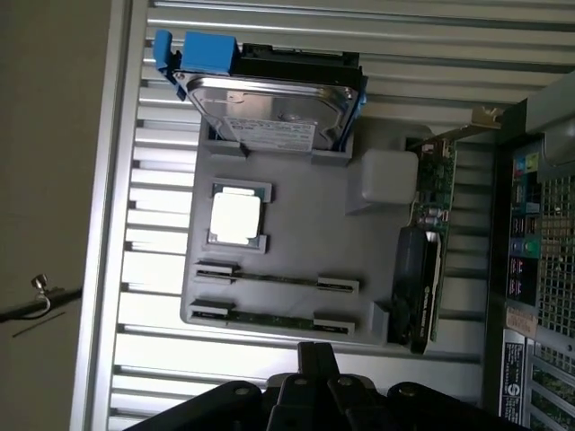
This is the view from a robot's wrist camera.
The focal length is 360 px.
[request] Let me know the depth of the processor located at <236, 217>.
[reply] 31.9 cm
[request] Let me know the depth of the point at <145, 294>.
[reply] 34.0 cm
[request] Let me know the depth of the grey tray located at <296, 233>.
[reply] 33.0 cm
